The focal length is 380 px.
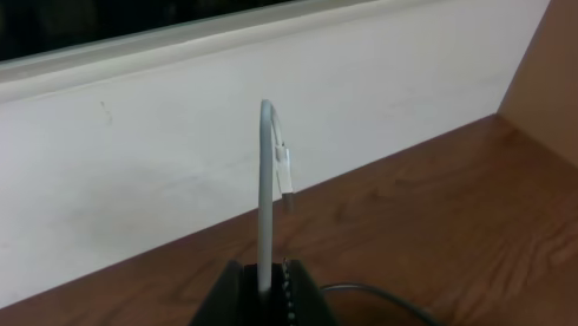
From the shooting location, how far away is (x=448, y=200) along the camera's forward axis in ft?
2.645

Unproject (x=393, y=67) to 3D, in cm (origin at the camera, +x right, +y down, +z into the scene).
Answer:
(18.8, -17.3, 69.9)

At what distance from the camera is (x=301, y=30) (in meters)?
0.544

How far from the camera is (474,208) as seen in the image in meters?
0.792

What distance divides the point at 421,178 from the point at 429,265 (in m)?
0.210

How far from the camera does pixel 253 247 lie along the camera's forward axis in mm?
702

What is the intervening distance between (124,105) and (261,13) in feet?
0.746

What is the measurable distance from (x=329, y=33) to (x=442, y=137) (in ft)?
1.646

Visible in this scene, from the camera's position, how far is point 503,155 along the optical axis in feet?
2.980

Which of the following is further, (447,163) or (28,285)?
(447,163)

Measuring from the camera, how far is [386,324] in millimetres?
617

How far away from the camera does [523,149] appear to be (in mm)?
928

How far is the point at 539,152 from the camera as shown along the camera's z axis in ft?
3.021

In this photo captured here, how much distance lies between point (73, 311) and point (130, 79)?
0.398 metres

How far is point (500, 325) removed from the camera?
2.057 ft

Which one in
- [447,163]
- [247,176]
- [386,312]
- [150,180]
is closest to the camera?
[150,180]

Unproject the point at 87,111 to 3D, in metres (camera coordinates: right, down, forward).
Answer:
(-0.248, -0.063, 0.454)

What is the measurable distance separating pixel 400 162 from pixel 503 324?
0.365 metres

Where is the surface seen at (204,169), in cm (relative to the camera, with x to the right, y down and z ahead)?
(-13.9, 1.0, 62.3)

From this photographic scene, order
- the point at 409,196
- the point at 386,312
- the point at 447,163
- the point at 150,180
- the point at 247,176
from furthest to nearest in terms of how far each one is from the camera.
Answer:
the point at 447,163, the point at 409,196, the point at 247,176, the point at 386,312, the point at 150,180

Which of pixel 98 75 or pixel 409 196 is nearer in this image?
pixel 98 75

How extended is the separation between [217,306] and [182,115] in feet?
1.605

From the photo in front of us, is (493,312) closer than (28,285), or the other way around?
(28,285)
